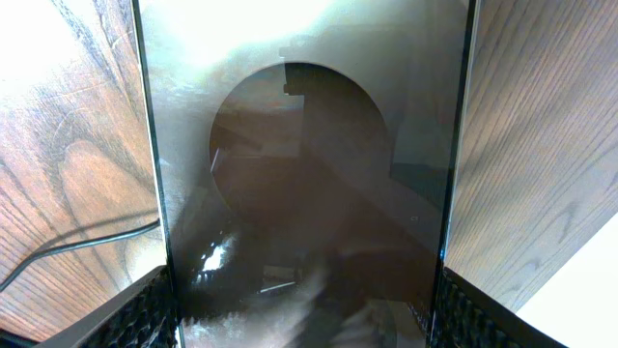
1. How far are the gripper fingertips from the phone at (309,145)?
Around 4.4 cm, I'd say.
